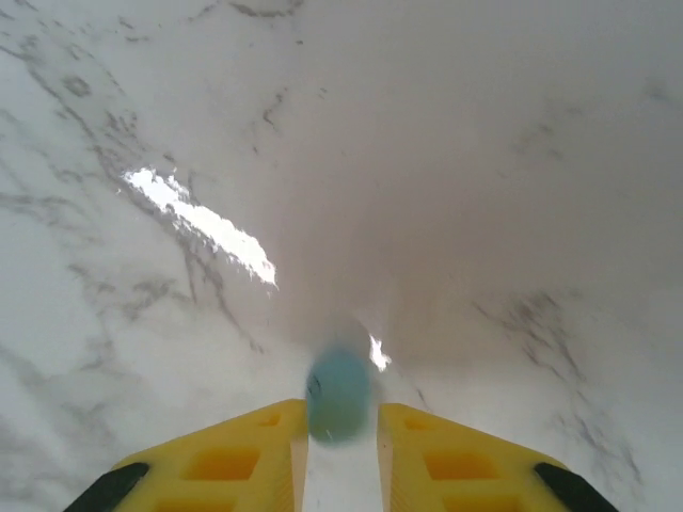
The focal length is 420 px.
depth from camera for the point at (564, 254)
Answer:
Approximately 8.9 cm.
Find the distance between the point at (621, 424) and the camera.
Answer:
Approximately 10.5 cm.
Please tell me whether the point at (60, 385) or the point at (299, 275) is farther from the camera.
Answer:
The point at (60, 385).
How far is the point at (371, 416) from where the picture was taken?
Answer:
Approximately 11.3 cm.
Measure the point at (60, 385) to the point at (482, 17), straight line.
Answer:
Approximately 14.1 cm.
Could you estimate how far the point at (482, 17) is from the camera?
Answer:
Approximately 7.4 cm.
